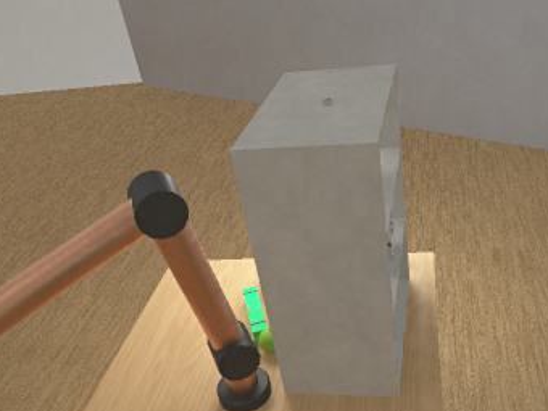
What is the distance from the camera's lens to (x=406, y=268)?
1589 mm

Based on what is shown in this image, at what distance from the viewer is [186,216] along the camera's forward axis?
3.539ft

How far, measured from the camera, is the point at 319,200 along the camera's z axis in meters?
1.070

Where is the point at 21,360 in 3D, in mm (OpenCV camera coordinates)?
(-1081, 671, 2666)

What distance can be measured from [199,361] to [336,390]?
14.60 inches

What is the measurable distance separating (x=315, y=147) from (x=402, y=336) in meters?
0.611

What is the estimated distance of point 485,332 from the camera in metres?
2.288

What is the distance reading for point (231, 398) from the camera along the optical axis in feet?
4.277

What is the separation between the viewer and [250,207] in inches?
43.79

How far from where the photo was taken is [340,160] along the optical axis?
102.2cm

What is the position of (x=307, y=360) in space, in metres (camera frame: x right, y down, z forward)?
(0.072, 0.331, 1.271)

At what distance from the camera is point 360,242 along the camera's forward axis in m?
1.093

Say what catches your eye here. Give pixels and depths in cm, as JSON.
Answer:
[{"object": "box", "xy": [255, 311], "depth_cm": 155.4}]

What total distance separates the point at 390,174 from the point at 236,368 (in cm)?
53.0

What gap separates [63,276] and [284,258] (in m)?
0.389
